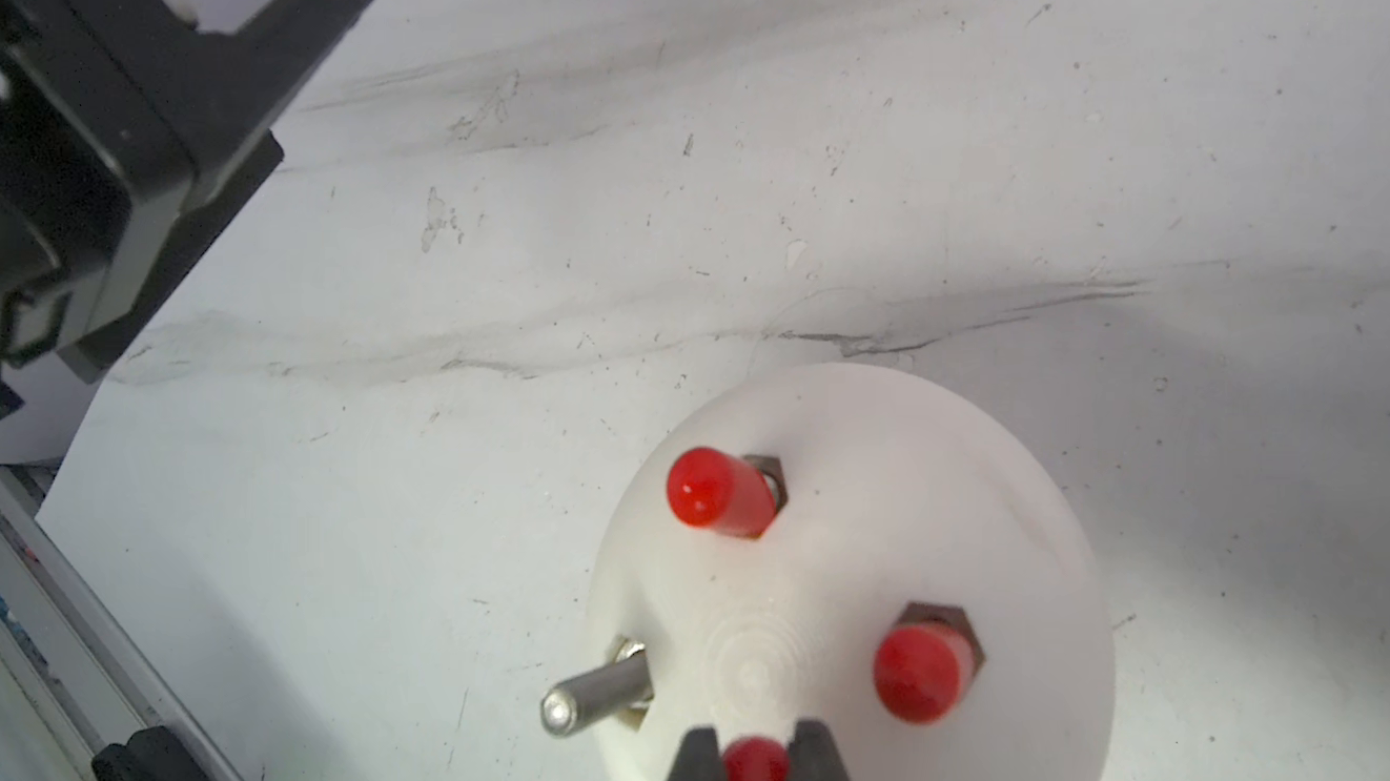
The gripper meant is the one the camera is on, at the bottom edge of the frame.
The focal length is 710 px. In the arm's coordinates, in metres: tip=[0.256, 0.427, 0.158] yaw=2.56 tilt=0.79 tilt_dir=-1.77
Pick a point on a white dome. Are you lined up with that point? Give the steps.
White dome: pixel (977, 509)
Going straight down, the gripper lands at: (752, 763)
Error right in the picture ≈ 0.029 m
Error up in the picture ≈ 0.034 m
Picture right, in the arm's axes = (cos(yaw), sin(yaw)) = (cos(2.56), sin(2.56)) = (-0.836, 0.549)
Picture up, in the arm's axes = (-sin(yaw), cos(yaw)) = (-0.549, -0.836)
Move = error right × picture right + error up × picture up = 0.029 × (-0.836, 0.549) + 0.034 × (-0.549, -0.836) = (-0.043, -0.013) m
New position = tip + move = (0.256, 0.427) + (-0.043, -0.013) = (0.213, 0.414) m
Distance to move = √((-0.043)² + (-0.013)²) = 0.045 m
Lined up (within 0.02 m)? 0.045 ≥ 0.02, so no
